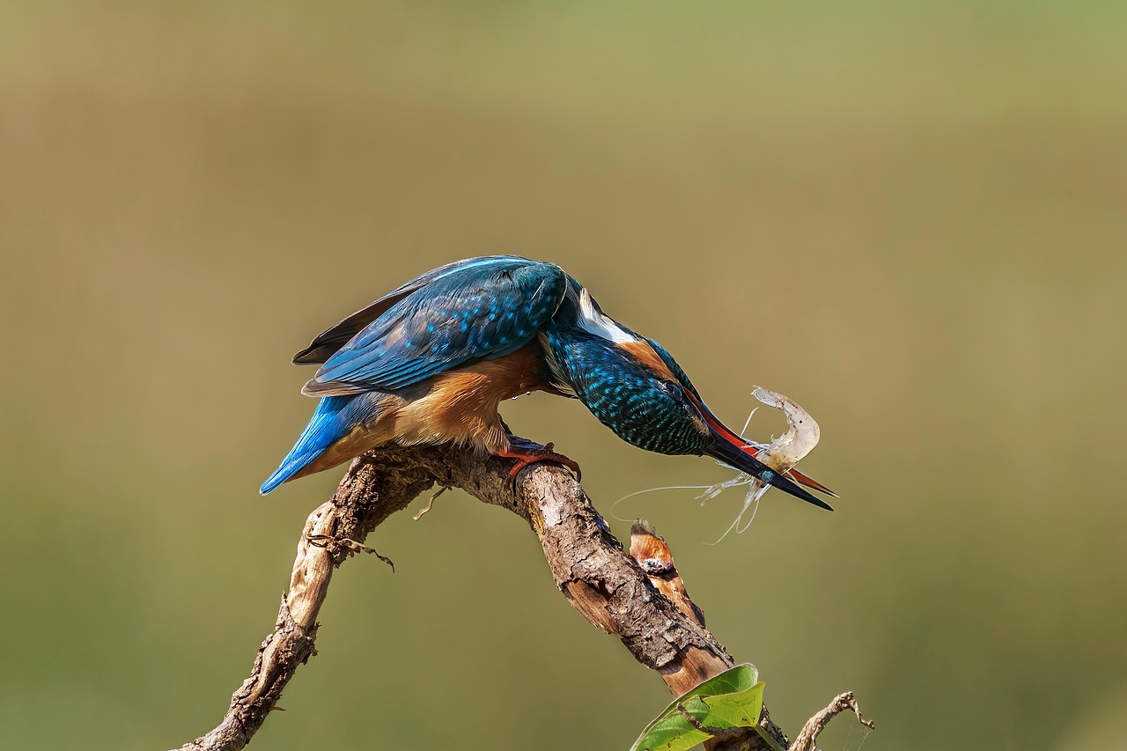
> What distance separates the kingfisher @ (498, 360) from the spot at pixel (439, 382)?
0.6 inches.
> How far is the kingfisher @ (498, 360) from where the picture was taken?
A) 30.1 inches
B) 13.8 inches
B
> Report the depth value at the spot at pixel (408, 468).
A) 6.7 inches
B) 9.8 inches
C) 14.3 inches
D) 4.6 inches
C
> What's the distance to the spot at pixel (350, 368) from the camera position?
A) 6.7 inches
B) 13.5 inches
B
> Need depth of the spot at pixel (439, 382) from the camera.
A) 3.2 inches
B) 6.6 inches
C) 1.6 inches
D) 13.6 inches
D
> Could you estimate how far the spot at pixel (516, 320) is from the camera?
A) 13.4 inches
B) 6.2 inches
A
